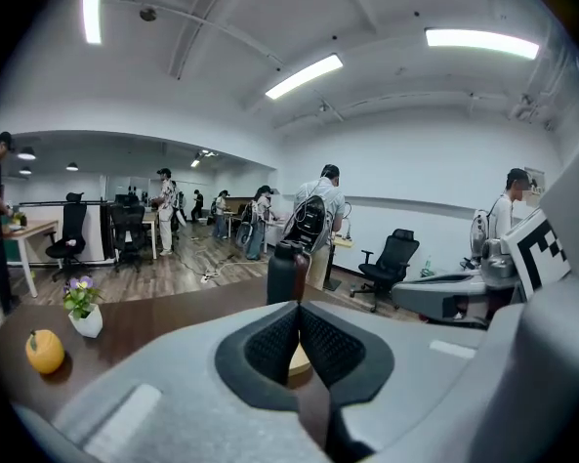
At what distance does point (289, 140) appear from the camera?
3229 millimetres

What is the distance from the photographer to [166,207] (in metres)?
2.23

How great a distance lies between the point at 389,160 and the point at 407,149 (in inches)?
13.44

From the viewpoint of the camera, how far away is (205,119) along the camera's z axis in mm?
2068

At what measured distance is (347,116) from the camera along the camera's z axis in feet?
7.37

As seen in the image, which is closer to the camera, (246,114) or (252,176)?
(246,114)

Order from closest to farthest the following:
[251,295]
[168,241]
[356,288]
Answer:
[251,295] → [356,288] → [168,241]

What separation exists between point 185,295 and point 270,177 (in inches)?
138.82

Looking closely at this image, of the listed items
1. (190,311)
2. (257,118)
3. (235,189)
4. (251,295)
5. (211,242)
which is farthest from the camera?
(235,189)

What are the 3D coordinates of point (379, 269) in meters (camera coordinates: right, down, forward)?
(1.232, 0.522, 1.790)

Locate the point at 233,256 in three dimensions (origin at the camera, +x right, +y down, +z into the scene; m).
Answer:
(-1.139, 0.509, 2.897)

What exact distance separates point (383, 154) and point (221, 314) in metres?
2.76

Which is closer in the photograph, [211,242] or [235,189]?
[211,242]

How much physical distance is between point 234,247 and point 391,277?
10.647 ft

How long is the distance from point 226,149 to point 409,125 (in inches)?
126.53

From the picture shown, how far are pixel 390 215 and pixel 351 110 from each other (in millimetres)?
1979

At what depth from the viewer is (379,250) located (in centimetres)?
219.1

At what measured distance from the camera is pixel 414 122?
1.52 m

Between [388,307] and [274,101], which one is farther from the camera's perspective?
[274,101]

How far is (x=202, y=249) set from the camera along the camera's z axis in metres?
3.03

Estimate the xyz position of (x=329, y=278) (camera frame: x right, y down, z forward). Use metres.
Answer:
(0.625, 0.748, 2.199)

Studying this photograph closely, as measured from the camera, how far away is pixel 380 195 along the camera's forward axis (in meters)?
2.08

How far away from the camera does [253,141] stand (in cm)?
282.3
